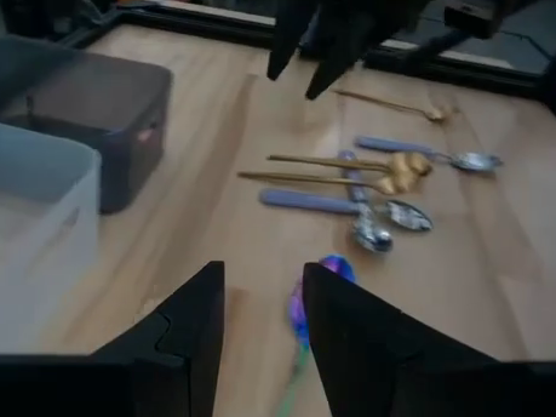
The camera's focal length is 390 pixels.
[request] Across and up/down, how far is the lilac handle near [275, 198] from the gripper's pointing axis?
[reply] 0.028 m to the right, 0.055 m down
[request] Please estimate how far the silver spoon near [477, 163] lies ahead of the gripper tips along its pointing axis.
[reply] about 0.350 m
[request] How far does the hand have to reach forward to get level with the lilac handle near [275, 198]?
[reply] about 0.256 m
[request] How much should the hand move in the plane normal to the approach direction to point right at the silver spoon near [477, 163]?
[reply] 0.271 m to the right, 0.041 m down
